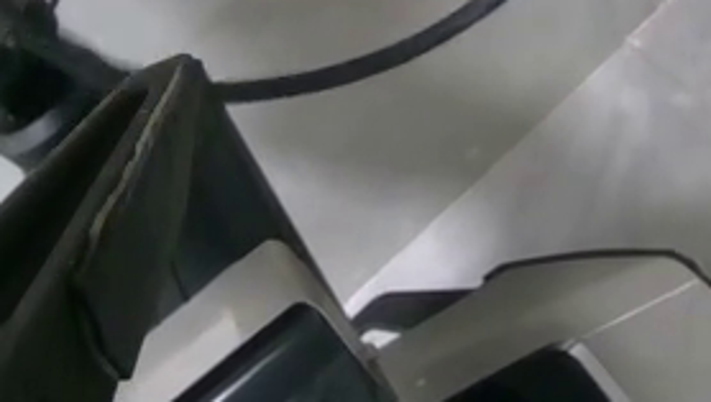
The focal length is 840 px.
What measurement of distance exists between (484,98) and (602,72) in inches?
5.42

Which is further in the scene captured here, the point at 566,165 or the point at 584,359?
the point at 566,165

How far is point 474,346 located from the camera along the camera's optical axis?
690 millimetres

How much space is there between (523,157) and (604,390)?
361 mm

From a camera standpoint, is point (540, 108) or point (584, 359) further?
point (540, 108)

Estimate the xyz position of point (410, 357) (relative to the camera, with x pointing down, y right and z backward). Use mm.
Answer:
(127, 47, -712)

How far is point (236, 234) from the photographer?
52.0cm

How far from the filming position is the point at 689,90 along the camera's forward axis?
81.7 centimetres

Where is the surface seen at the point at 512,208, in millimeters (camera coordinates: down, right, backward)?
(8, 173, -915)

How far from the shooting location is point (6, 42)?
1.593ft

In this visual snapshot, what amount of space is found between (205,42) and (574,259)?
39.1 cm

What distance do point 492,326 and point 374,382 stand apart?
271mm

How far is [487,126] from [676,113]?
0.711ft

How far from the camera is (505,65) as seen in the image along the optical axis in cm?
88.9

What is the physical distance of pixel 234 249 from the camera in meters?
0.517

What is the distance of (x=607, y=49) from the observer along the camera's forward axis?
2.992ft

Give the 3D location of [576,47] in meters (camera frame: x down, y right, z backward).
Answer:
(-0.170, 0.246, -0.899)

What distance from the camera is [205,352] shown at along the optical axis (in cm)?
47.1

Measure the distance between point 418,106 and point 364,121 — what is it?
60mm

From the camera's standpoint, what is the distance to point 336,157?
3.034 feet
